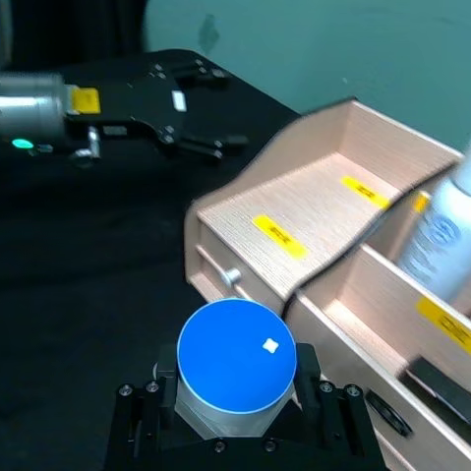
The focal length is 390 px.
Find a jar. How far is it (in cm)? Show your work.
Location: (236, 364)
Edges: (177, 367), (295, 369)
Size in pixels = √((295 − 177)² + (369 − 367)²) = 118 px
True size ≈ 4.7 cm
Distance from the camera = focal length × true size ÷ size in pixels = 390 × 4.7 ÷ 118 = 15.5 cm
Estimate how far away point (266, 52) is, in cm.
64.7
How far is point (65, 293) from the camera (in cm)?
34.8
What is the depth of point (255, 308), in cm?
16.8
